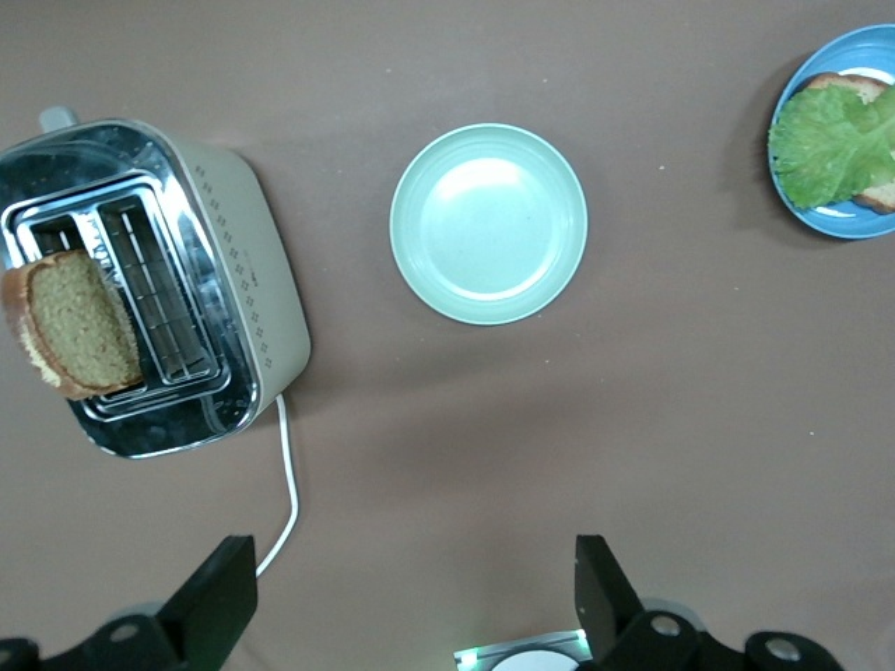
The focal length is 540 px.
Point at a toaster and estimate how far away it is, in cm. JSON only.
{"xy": [169, 213], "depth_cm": 38.9}
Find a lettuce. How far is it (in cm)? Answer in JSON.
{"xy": [831, 143], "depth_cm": 51.3}
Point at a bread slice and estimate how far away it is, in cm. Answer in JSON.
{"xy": [70, 322], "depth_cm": 38.3}
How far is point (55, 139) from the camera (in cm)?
37.8
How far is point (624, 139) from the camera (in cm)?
55.4
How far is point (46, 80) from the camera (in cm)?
53.9
